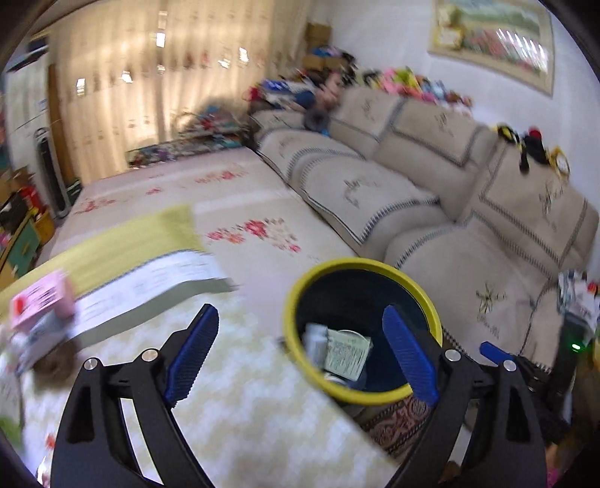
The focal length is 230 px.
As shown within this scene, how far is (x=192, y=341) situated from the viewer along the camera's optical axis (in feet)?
0.258

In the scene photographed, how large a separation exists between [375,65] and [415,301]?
2.212 metres

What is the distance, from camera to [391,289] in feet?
1.252

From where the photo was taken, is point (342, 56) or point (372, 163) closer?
point (372, 163)

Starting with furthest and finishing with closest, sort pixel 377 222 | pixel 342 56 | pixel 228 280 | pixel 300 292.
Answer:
pixel 342 56, pixel 377 222, pixel 300 292, pixel 228 280

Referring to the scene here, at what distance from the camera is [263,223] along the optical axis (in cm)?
124.2

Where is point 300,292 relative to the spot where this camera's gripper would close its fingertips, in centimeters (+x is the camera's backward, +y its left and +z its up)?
(-19.0, -0.3, -2.8)

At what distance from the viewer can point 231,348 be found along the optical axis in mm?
197

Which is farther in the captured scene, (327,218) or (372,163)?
(372,163)

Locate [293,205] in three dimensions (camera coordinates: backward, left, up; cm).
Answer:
(-140.8, 3.0, 26.0)

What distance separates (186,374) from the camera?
6.8 cm

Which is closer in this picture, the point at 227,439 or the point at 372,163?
the point at 227,439

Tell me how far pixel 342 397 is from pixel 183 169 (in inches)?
79.88

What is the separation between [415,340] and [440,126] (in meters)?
1.497

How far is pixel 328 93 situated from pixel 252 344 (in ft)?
7.534

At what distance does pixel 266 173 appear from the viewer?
1.736 metres

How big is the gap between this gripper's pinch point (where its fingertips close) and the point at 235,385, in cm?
11.0

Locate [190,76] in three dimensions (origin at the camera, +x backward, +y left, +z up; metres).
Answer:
(-1.782, 1.164, 1.861)

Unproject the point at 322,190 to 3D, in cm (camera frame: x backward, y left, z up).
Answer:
(-119.8, -13.2, 30.2)

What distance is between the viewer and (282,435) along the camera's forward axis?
142 mm

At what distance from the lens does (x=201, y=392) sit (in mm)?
160

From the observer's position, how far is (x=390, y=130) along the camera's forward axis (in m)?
1.398

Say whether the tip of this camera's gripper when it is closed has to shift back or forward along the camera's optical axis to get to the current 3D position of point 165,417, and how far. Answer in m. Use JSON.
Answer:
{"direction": "back", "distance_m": 0.089}

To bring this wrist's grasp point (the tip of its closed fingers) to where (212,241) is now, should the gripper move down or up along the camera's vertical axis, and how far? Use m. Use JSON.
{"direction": "up", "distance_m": 0.067}

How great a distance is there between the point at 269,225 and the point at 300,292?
37.48 inches

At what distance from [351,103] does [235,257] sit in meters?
1.602

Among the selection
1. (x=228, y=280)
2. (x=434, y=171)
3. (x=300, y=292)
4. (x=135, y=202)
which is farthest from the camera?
(x=135, y=202)
